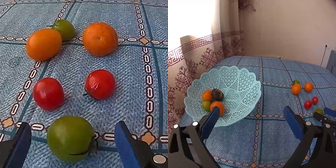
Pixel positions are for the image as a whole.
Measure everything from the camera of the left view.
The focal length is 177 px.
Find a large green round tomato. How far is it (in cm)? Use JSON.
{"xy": [69, 138], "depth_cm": 11.2}
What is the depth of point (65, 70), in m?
0.193
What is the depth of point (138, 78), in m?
0.173
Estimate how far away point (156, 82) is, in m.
0.166
